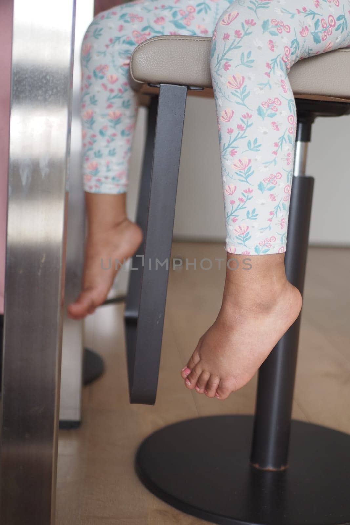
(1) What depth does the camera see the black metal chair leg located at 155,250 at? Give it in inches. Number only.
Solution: 39.3
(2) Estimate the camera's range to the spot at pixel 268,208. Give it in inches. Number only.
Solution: 38.0
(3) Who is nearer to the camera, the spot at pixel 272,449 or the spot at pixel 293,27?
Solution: spot at pixel 293,27
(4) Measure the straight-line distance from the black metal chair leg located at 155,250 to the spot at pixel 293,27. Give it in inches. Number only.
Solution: 11.4
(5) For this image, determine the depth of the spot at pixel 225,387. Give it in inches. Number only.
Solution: 40.0
